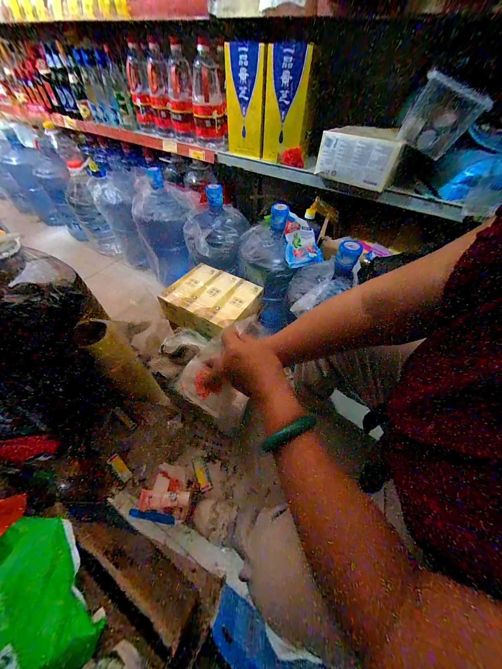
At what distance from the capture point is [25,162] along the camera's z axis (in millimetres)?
1250

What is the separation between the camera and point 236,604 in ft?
1.389

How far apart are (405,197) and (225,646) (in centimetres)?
110.1

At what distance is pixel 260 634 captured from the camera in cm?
38.8

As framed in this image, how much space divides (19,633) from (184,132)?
144.7 cm

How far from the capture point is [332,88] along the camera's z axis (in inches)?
24.95

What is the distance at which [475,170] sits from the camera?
0.597 meters

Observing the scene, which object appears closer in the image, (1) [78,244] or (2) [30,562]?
(2) [30,562]

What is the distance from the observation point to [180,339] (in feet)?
2.341

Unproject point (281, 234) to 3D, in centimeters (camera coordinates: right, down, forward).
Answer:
(9.6, -32.0, 70.5)

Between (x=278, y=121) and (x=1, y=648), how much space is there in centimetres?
130.4

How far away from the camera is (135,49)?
2.911 feet

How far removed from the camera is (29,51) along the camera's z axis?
1.253 meters

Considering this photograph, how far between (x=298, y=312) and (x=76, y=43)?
1.606m

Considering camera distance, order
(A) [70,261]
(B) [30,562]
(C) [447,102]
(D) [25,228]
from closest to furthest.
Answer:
(B) [30,562]
(C) [447,102]
(D) [25,228]
(A) [70,261]

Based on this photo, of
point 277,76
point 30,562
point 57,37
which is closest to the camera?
point 30,562

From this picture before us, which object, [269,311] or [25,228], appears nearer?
[269,311]

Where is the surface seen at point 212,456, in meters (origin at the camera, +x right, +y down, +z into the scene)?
(-0.122, 0.389, 0.701)

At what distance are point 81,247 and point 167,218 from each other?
5.053 ft

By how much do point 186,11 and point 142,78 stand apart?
1.349 ft

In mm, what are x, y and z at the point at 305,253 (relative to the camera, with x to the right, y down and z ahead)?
(175, -261, 712)

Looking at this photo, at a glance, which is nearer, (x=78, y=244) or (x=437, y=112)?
(x=437, y=112)

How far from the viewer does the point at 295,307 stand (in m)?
0.600
